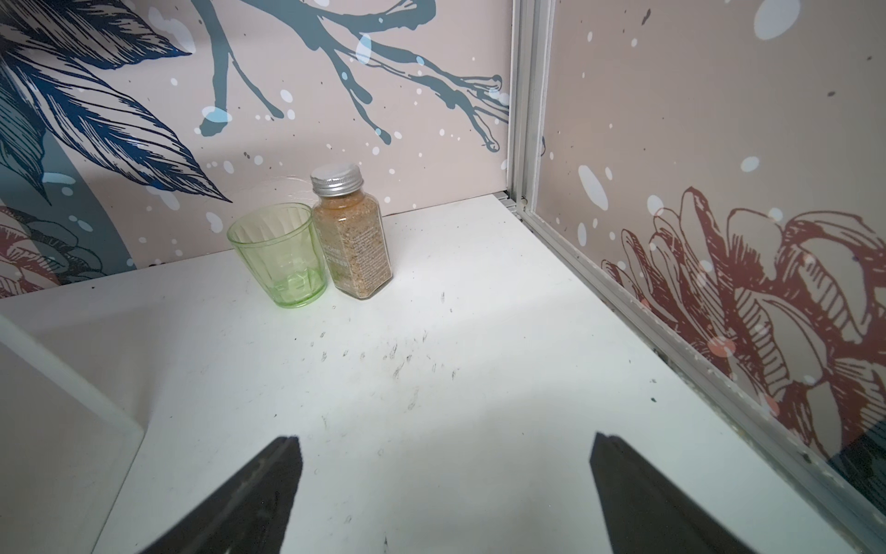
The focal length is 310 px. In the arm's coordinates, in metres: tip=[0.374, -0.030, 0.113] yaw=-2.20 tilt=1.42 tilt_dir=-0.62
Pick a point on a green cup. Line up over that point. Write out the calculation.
Green cup: pixel (287, 249)
Where the gripper would land: below the image
Offset right in the image ≈ -0.142 m
Offset up in the image ≈ 0.188 m
Image right, in the arm's axes = (cos(yaw), sin(yaw)) = (cos(-2.20), sin(-2.20)) = (-0.589, -0.808)
Image up, in the arm's axes = (-sin(yaw), cos(yaw)) = (0.808, -0.589)
Move = offset right × image right + offset up × image up = -0.142 × (-0.589, -0.808) + 0.188 × (0.808, -0.589) = (0.236, 0.004) m
New position = tip + move = (0.374, -0.030) + (0.236, 0.004) = (0.610, -0.026) m
Length of the move = √(0.236² + 0.004²) = 0.236 m
Lined up to begin with (within 0.02 m)? 0.236 ≥ 0.02, so no
